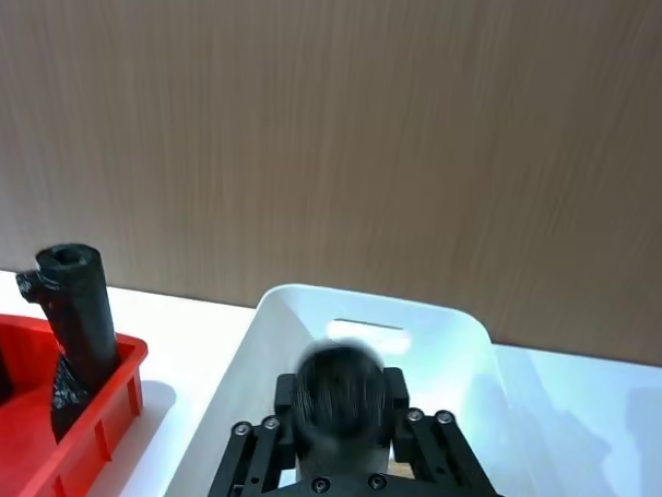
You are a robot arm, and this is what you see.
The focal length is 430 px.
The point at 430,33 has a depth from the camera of 15.1 in.
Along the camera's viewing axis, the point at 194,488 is 9.3 in out.
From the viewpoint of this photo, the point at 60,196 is 19.8 in away.
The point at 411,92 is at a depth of 16.1 in.
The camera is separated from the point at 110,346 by 13.1 in.
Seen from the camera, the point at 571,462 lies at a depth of 15.3 in.
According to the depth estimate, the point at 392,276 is 19.8 in from the camera.
